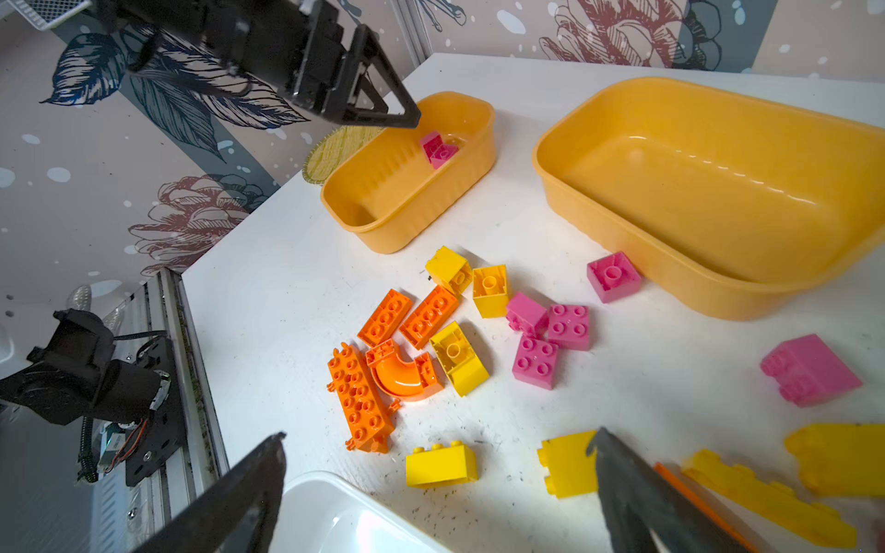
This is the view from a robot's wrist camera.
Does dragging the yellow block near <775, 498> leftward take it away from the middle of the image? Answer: no
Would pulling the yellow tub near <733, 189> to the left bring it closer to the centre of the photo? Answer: yes
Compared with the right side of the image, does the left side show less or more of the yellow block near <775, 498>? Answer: less
